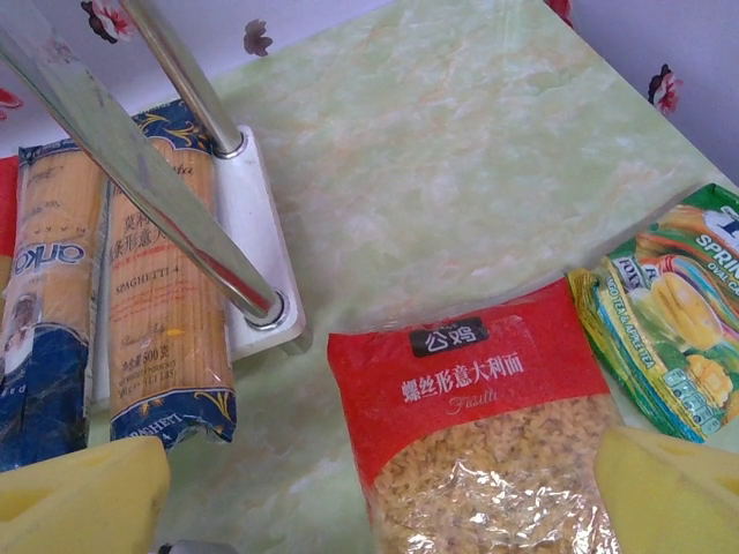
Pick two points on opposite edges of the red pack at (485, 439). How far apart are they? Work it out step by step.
Physical size ≈ 15.8 cm
Opposite edges: (359, 470), (616, 408)
Size in pixels = √((616 - 359)² + (470 - 408)²) = 264 px
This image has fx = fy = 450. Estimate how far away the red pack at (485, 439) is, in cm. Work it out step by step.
Depth = focal length · physical size / size in pixels = 450 · 15.8 / 264 = 26.9 cm
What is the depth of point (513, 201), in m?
0.375
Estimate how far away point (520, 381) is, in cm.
26.7
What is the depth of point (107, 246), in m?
0.338
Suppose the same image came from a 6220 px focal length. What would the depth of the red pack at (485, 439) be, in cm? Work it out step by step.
Depth = focal length · physical size / size in pixels = 6220 · 15.8 / 264 = 372.3 cm
